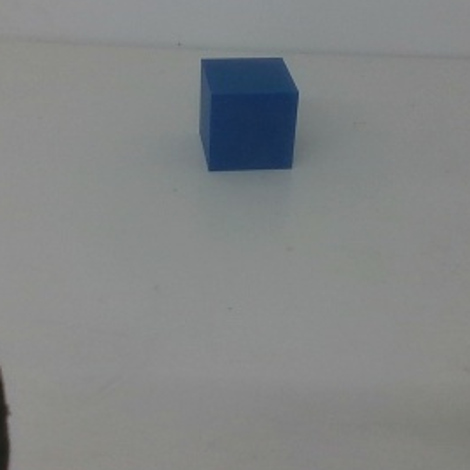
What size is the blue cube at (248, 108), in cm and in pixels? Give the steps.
Actual span ≈ 6.8 cm
Opposite edges: (248, 58), (248, 168)
Span in pixels = 168 − 58 = 110 px
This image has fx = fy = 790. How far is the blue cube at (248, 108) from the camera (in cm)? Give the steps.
Distance = focal length × actual span / span in pixels = 790 × 6.8 / 110 = 48.8 cm
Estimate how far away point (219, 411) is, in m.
0.316
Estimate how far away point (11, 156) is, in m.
0.485
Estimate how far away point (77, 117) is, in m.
0.532
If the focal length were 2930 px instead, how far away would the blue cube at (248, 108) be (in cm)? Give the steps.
Distance = focal length × actual span / span in pixels = 2930 × 6.8 / 110 = 181.1 cm
